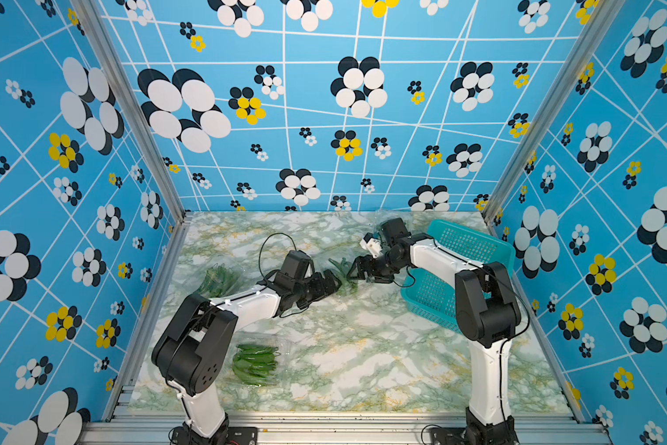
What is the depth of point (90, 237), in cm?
77.8
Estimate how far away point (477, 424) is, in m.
0.66
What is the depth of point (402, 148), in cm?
105.9
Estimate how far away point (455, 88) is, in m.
0.90
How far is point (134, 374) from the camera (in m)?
0.88
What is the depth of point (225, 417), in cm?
66.5
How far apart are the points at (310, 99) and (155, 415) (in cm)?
93.6
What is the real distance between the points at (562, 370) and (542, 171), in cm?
57.9
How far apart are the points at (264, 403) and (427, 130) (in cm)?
91.4
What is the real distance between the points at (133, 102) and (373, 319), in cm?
92.6
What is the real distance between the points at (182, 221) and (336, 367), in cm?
78.8
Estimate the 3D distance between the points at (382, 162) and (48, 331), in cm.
100.3
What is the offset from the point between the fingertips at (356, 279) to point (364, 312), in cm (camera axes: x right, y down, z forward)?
2.0, 9.7, -2.0
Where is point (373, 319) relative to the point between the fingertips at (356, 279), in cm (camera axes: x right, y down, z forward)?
4.5, 11.7, -3.2
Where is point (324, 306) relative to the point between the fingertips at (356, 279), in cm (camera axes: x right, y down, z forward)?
-10.0, 8.4, -0.5
